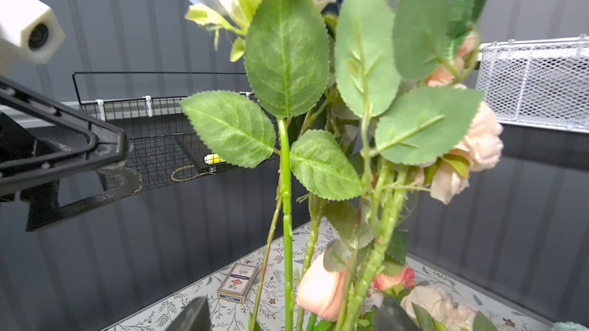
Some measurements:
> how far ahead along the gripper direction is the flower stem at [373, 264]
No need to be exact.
5 cm
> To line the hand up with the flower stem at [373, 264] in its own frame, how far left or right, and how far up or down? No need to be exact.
5 cm right, then 4 cm down
